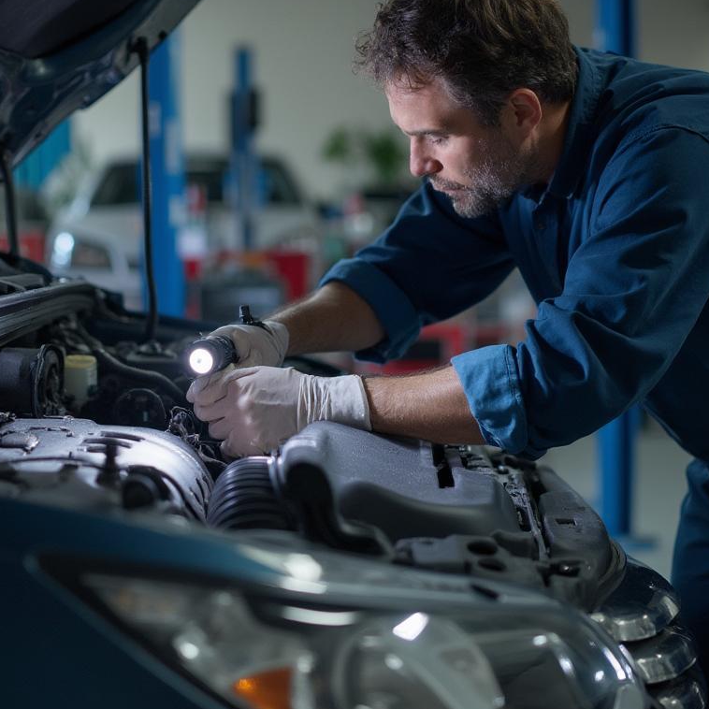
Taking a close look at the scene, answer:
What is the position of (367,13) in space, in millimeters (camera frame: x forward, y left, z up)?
(14392, -173, 4648)

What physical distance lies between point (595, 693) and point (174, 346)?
1.17 meters

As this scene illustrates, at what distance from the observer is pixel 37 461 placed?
1337 mm

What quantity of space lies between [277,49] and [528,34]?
13.9 meters

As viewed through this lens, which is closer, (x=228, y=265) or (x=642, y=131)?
(x=642, y=131)

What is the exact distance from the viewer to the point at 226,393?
1.67 meters

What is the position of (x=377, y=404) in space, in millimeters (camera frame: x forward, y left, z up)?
(1649, -35, -77)

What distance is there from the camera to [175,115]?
5.50 meters

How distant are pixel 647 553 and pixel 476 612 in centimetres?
316

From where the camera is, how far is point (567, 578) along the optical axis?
1.26 meters

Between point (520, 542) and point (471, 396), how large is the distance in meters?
0.29

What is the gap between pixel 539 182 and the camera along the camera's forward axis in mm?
1849

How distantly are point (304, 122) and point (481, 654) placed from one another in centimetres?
1449

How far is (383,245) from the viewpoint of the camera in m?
2.20

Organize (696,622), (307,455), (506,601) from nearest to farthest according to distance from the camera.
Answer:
(506,601)
(307,455)
(696,622)

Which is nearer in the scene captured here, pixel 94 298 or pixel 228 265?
pixel 94 298

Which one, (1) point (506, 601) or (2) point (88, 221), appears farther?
(2) point (88, 221)

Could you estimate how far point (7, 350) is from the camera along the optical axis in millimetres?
1728

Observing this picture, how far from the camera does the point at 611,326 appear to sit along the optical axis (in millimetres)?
1438

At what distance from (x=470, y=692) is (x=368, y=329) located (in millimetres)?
1215

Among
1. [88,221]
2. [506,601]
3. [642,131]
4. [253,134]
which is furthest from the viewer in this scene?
[253,134]

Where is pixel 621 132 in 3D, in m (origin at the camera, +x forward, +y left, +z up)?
(1.66, -0.41, 0.35)

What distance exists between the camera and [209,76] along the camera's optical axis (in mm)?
15088
